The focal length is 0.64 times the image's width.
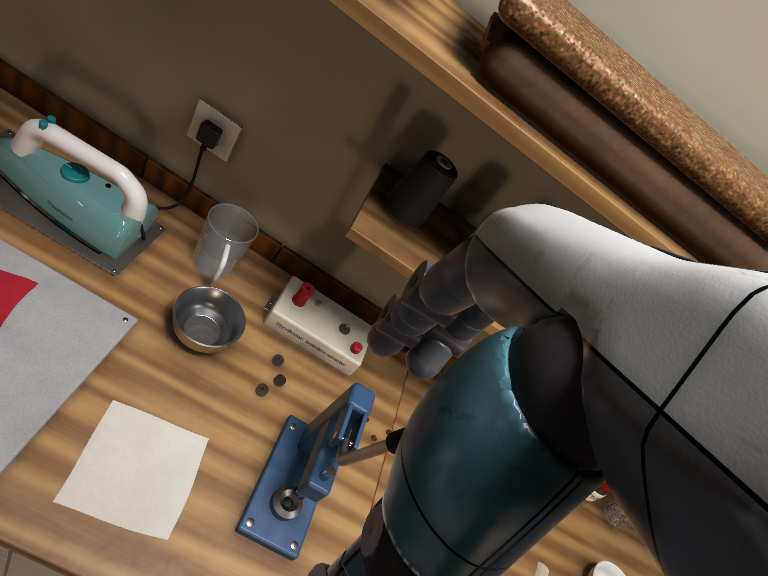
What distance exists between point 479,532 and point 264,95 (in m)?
0.86

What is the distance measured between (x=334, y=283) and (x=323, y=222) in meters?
0.14

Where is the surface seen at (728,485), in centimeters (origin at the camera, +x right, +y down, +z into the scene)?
(4.2, 2.4, 6.1)

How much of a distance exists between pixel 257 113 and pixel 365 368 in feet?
1.72

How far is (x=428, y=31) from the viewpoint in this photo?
1.782 ft

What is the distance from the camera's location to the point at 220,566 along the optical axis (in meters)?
0.68

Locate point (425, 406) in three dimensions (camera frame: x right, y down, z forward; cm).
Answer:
(0.9, 2.6, 10.9)

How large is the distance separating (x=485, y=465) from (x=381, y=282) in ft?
3.09

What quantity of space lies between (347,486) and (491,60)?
68.4 cm

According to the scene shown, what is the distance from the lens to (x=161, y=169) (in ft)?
3.19

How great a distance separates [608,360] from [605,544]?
4.097ft

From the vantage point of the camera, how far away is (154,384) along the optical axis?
77.3cm

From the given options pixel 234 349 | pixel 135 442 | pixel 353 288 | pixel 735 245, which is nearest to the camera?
pixel 735 245

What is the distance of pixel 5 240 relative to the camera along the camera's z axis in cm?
77.6

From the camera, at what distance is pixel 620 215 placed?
555 mm

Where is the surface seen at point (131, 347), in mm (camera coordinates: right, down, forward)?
(-397, 94, 786)

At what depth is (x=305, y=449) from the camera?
31.71 inches

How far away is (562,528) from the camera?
1.06 metres

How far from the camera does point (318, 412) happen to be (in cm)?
90.3

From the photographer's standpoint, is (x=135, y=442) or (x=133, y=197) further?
(x=133, y=197)

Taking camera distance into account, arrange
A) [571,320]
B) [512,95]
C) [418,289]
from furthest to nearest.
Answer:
[512,95] > [418,289] > [571,320]

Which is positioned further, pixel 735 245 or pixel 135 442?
pixel 135 442

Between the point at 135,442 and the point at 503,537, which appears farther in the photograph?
the point at 135,442
